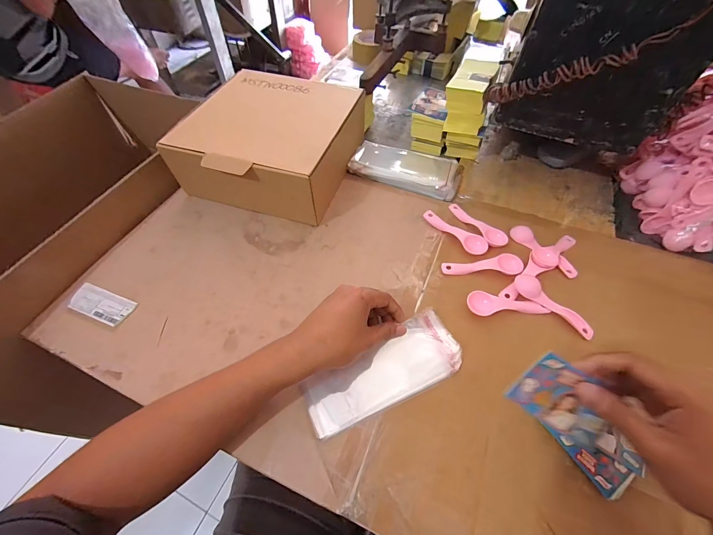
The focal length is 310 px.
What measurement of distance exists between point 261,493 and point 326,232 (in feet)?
1.33

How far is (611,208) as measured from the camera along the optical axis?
1.772 ft

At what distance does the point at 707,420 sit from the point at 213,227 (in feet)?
2.27

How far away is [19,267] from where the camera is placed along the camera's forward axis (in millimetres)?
394

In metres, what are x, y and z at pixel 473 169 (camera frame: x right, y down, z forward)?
(0.231, -0.194, 0.609)

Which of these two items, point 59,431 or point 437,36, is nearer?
point 59,431

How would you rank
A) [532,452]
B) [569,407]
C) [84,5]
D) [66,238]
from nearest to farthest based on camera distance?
1. [569,407]
2. [532,452]
3. [66,238]
4. [84,5]

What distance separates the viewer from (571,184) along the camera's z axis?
1.884 ft

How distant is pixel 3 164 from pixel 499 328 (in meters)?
0.98

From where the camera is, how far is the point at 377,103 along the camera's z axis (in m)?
0.74

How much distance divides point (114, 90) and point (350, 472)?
975 mm

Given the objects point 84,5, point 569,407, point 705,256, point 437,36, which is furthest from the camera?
point 84,5

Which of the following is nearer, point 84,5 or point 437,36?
point 437,36

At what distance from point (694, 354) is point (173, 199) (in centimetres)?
78.2

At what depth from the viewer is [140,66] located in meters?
1.52

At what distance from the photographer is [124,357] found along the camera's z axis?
389mm

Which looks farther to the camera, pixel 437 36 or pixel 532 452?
pixel 437 36

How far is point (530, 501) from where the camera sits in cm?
31.2

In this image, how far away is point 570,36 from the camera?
38.4 centimetres

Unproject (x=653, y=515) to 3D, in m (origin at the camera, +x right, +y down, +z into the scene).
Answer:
(0.286, 0.238, 0.297)

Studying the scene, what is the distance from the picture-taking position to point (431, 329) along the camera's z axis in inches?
15.33

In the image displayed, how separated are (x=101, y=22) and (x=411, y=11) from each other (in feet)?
5.73

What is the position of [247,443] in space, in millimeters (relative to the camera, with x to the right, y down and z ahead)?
(-117, 190, 333)
